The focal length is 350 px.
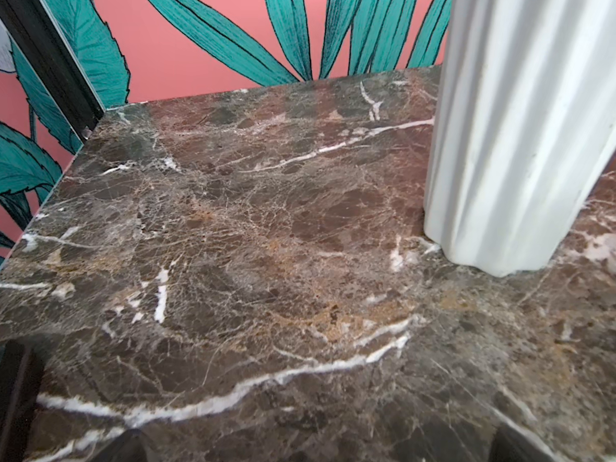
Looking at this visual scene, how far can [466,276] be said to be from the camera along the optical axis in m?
0.201

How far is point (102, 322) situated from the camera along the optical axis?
216 mm

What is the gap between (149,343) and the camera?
0.201 m

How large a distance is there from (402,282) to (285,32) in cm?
30.1

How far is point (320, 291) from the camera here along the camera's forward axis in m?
0.209

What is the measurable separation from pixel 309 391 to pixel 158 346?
0.298 feet

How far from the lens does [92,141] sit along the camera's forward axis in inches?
14.31

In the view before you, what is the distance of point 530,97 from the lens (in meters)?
0.130

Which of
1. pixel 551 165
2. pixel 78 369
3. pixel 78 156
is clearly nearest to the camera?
pixel 551 165

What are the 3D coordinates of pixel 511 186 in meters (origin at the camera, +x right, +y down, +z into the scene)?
(0.091, -0.018, 0.156)

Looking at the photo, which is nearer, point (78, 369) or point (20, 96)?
point (78, 369)

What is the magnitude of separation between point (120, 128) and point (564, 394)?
41.9 centimetres

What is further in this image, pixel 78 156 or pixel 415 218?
pixel 78 156

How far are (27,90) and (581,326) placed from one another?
1.698 ft

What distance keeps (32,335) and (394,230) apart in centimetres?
23.5

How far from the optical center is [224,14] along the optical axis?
14.79 inches

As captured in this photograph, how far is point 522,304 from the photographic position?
0.605 ft

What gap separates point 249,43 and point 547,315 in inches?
14.48

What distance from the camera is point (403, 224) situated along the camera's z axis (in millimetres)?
234

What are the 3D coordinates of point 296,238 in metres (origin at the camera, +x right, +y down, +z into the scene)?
(-0.008, 0.005, 0.239)

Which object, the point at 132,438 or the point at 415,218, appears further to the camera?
the point at 415,218

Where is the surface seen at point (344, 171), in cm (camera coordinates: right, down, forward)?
(2.9, -4.4, 28.0)

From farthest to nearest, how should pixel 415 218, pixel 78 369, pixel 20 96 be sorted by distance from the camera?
pixel 20 96 → pixel 415 218 → pixel 78 369
